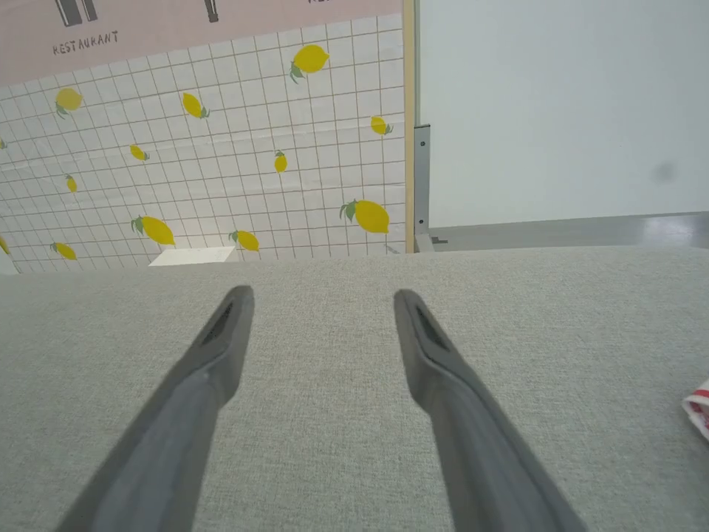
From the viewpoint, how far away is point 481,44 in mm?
886

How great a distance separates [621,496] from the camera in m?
0.180

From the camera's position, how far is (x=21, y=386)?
25.3cm

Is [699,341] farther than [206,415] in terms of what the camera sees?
Yes

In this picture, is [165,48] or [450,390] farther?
[165,48]

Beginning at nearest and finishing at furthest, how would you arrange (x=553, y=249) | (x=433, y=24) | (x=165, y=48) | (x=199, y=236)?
(x=553, y=249) < (x=165, y=48) < (x=433, y=24) < (x=199, y=236)

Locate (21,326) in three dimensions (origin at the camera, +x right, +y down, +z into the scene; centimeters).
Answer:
(-33.7, 6.2, 32.7)

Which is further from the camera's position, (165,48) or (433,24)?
(433,24)

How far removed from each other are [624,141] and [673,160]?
0.473 feet

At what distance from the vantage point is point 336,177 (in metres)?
0.869

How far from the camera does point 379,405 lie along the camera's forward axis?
22.9cm

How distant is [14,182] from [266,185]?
29.24 inches

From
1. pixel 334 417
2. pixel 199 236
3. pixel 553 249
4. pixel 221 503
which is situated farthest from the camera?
pixel 199 236

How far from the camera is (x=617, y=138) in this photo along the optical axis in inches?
38.68

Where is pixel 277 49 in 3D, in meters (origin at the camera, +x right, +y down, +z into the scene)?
(-0.159, -0.449, 0.736)

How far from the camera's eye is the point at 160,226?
0.960 metres

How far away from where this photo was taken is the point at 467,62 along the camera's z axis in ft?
2.972

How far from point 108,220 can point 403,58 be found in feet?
2.855

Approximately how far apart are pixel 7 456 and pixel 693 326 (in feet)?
1.571

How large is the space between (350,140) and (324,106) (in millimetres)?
92

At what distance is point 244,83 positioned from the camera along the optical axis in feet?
2.523

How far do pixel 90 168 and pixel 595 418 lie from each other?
1.112 m

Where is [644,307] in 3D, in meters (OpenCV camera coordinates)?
(0.225, 0.032, 0.307)
